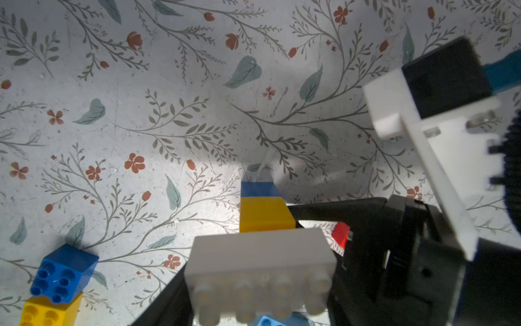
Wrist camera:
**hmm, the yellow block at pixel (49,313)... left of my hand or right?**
Left

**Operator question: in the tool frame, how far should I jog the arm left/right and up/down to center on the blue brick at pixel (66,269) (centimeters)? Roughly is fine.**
16 cm to the left, 6 cm down

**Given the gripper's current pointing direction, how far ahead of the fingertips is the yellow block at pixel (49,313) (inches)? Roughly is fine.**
1 in

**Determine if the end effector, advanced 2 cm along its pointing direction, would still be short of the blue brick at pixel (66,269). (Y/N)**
Y

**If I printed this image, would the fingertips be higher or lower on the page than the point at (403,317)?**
Higher

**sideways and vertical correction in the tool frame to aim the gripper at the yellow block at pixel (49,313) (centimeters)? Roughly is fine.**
18 cm to the left, 9 cm down

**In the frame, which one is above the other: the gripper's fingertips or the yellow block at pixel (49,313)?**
The gripper's fingertips

